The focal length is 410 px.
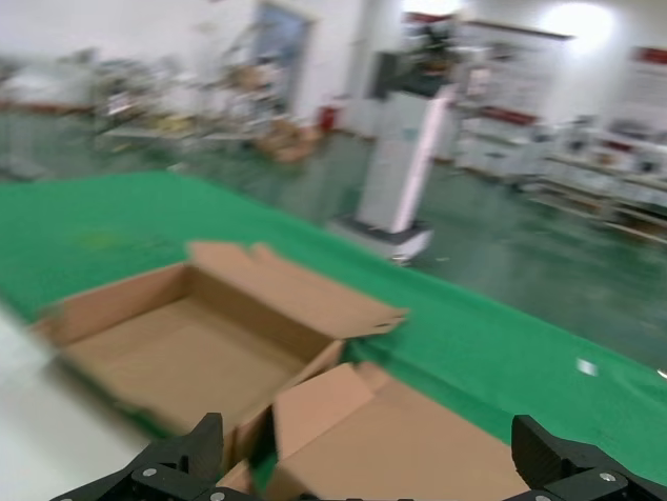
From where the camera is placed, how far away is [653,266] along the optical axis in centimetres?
416.0

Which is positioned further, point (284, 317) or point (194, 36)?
point (194, 36)

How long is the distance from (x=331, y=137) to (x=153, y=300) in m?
6.02

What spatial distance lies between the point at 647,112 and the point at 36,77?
6719 mm

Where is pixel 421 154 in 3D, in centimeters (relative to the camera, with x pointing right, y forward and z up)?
(53.2, 249.7, 58.3)

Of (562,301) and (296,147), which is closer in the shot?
(562,301)

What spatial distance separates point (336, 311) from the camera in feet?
2.02

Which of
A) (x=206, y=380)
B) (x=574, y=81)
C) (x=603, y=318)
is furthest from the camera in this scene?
(x=574, y=81)

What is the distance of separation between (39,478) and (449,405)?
402 mm

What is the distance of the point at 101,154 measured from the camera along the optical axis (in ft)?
12.77

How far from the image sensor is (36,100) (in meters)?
4.09

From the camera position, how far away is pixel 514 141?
5159 millimetres

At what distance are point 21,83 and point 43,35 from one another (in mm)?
515

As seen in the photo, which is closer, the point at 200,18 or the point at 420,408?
the point at 420,408

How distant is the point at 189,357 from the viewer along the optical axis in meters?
0.47

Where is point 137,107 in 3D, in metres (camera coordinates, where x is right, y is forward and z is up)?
(-2.143, 4.489, 1.558)

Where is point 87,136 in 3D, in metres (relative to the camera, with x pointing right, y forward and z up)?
(-2.562, 4.281, 1.192)

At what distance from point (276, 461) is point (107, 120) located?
4.88 metres

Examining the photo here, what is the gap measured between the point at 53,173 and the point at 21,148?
671 millimetres

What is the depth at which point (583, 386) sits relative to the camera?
581mm

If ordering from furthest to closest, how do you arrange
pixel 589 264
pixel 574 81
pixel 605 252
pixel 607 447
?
pixel 574 81 → pixel 605 252 → pixel 589 264 → pixel 607 447

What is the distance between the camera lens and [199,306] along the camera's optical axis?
558 mm

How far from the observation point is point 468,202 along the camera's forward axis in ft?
16.06
